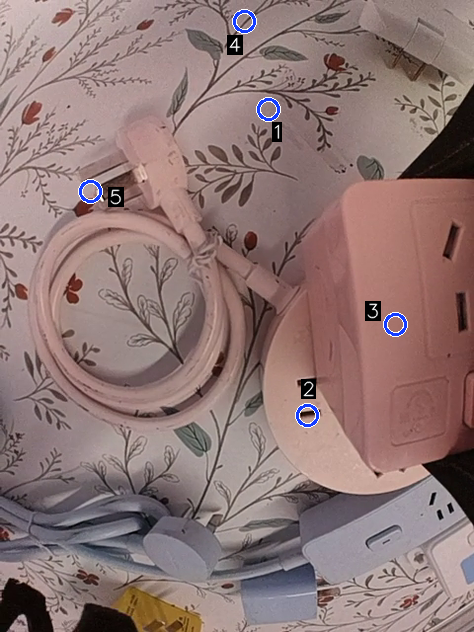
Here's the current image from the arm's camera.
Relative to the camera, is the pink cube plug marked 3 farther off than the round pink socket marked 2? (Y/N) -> N
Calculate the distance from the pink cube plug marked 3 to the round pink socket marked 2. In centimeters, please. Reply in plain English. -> Between the pink cube plug marked 3 and the round pink socket marked 2, the distance is 7.4 cm.
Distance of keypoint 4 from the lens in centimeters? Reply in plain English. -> Keypoint 4 has a depth from the camera of 13.0 cm.
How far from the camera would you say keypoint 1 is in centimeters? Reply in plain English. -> Keypoint 1 lies at roughly 13.6 cm from the camera.
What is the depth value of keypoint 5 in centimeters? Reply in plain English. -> The photo places keypoint 5 at a depth of 14.6 cm.
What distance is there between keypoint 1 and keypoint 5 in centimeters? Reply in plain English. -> The actual distance between keypoint 1 and keypoint 5 is close to 9.3 cm.
